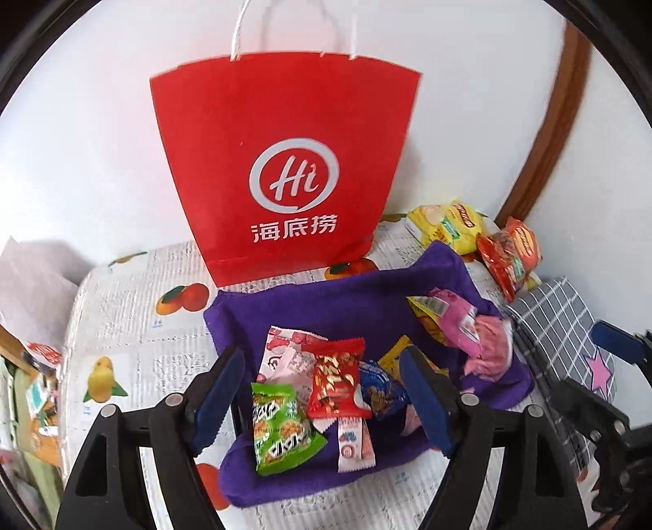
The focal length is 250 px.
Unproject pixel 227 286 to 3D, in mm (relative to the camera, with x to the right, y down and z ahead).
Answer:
(-127, 4, 325)

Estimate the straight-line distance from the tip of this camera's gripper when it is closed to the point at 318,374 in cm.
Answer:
8.1

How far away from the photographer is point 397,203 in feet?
1.442

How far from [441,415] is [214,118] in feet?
0.735

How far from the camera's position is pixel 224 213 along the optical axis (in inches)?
8.97

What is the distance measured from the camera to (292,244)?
29.2 cm

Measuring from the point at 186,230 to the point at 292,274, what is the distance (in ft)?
0.633

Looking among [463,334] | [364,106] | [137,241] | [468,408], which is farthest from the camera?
[137,241]

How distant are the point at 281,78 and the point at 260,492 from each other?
0.325 metres

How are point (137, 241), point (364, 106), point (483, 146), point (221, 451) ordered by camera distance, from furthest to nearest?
1. point (483, 146)
2. point (137, 241)
3. point (221, 451)
4. point (364, 106)

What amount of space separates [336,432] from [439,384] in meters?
0.173

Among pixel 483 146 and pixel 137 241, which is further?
pixel 483 146

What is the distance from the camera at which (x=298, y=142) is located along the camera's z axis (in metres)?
0.187

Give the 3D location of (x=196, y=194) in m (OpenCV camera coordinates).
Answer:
(-0.116, -0.082, 0.201)

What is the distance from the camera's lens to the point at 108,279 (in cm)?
30.8

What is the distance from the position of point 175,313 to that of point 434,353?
333mm

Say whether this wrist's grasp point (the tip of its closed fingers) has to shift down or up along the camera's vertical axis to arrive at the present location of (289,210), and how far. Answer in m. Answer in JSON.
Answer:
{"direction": "up", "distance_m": 0.110}

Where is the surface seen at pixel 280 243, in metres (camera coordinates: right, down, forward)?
(-0.047, -0.046, 0.284)

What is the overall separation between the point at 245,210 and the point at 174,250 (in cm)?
20.9

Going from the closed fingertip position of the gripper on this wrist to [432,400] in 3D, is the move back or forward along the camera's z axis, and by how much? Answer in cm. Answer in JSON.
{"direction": "back", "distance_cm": 5.4}

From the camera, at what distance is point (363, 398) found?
0.199 meters

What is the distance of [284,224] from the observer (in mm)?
262

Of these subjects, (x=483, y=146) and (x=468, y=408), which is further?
(x=483, y=146)

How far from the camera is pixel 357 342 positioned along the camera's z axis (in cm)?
21.1

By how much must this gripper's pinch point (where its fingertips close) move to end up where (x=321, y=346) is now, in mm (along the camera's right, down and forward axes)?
(0, 21, 85)

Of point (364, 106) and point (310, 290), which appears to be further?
point (310, 290)

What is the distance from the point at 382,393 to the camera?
0.682 feet
